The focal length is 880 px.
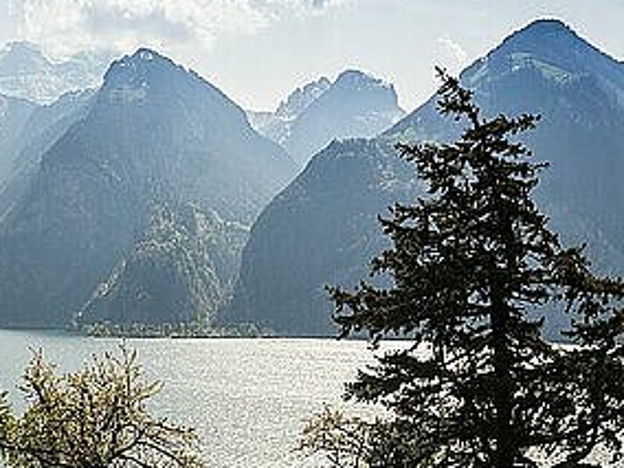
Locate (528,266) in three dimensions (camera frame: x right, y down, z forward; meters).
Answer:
(9.91, 1.61, 42.90)

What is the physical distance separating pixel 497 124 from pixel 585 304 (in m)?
9.10

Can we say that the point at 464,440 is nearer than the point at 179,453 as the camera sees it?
Yes

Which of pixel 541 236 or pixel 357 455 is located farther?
pixel 357 455

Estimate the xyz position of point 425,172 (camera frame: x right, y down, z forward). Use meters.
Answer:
(5.49, -3.00, 45.36)

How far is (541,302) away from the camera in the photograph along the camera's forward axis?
42.6 m

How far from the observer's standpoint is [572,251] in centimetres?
4217

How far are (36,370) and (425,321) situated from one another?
1512 inches

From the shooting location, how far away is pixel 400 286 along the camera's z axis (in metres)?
43.3

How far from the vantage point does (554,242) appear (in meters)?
43.1

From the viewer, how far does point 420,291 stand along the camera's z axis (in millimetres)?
42224

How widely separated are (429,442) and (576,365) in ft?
24.3

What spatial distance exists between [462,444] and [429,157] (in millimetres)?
13945

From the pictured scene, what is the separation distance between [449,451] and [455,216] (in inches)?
434

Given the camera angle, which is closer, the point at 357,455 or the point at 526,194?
the point at 526,194

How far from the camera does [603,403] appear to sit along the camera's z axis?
40679 millimetres

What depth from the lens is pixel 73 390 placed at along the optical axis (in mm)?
65382

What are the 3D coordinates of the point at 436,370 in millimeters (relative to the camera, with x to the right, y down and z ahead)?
(5667, 6377, 41870)

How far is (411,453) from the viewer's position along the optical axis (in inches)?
1779

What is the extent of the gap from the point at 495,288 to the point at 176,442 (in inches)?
1377

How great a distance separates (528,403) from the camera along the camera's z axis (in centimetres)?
4095
